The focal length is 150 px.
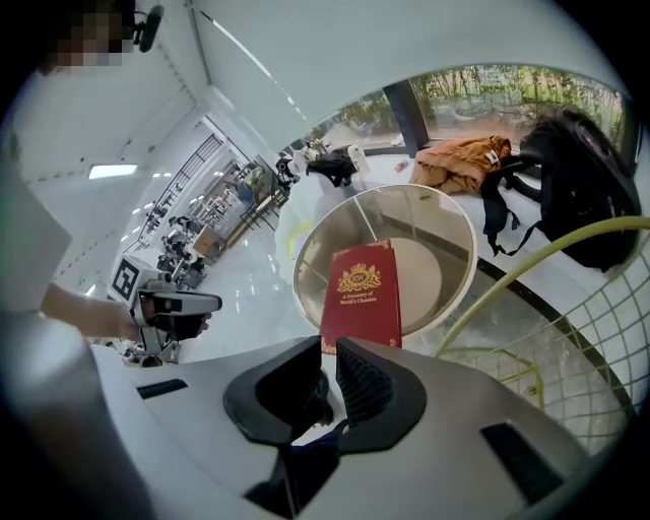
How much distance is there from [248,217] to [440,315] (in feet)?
12.198

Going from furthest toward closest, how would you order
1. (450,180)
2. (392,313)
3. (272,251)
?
1. (272,251)
2. (450,180)
3. (392,313)

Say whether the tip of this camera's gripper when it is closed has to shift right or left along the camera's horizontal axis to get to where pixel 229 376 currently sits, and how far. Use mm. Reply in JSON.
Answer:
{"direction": "left", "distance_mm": 33}

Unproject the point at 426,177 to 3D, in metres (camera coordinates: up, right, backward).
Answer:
(0.350, 0.399, -0.507)

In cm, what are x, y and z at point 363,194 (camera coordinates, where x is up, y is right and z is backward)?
(31.1, 16.2, -64.1)

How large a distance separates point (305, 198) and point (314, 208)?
0.305m

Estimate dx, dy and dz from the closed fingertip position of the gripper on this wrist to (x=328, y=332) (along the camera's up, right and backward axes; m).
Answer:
(-0.095, 0.011, -0.210)

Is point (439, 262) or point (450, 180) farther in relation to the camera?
point (439, 262)

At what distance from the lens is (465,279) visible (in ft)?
0.831

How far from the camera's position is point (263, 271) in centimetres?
178.9

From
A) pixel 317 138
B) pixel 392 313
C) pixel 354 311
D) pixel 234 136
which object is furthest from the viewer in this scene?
pixel 234 136

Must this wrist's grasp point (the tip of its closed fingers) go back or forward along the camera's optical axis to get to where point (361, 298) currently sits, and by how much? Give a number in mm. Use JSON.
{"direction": "forward", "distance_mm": 212}

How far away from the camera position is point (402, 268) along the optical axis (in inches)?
24.06

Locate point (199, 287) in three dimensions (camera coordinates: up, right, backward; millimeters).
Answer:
(-641, -3435, -3436)

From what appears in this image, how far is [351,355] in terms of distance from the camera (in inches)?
3.63

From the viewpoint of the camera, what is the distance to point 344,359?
3.85 inches

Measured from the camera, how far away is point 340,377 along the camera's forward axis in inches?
3.98

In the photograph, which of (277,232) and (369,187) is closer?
(369,187)

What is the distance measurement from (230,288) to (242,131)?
2.722m

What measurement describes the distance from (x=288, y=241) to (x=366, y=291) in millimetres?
1089

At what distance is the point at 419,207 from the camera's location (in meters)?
0.512

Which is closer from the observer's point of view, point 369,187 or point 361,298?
point 361,298

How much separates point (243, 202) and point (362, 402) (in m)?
3.431

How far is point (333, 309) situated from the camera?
0.342 meters

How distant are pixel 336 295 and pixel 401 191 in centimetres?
48.2

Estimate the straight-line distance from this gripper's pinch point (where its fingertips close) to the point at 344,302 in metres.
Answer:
0.236

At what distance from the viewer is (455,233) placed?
1.238ft
